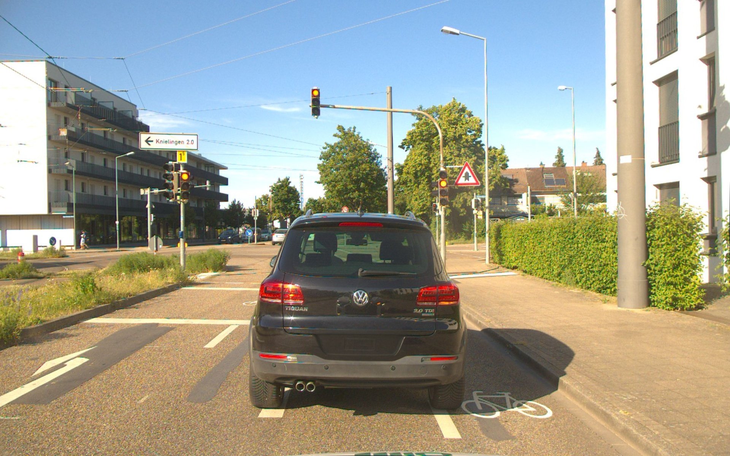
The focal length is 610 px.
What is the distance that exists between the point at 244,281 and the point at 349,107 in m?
6.16

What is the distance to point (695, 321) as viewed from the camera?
905 cm

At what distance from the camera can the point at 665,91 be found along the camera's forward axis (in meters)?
17.6

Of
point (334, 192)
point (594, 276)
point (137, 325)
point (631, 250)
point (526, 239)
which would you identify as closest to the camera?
point (137, 325)

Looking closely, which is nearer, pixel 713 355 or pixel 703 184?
pixel 713 355

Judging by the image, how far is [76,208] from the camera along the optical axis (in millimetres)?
55534

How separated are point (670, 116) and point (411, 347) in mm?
15448

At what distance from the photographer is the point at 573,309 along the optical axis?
10.8 meters

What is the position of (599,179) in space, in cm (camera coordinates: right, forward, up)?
(2336, 6272, 436)

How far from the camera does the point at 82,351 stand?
7.50 m

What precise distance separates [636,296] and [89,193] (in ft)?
205

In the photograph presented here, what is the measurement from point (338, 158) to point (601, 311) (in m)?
57.7

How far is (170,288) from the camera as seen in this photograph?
49.1 feet

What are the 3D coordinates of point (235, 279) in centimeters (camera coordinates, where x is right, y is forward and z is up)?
(-412, 1869, -159)

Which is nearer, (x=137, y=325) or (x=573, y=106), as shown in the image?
(x=137, y=325)

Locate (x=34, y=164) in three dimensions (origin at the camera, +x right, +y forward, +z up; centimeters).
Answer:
(-3042, 5549, 517)

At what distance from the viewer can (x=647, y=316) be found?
9658mm

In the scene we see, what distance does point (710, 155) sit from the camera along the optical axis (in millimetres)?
15035

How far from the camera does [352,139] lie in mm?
66271

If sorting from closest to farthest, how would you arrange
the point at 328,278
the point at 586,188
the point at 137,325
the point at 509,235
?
the point at 328,278 < the point at 137,325 < the point at 509,235 < the point at 586,188

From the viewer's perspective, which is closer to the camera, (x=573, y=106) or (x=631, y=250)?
(x=631, y=250)

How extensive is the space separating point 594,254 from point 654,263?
247 cm

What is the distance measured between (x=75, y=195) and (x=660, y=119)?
168 ft
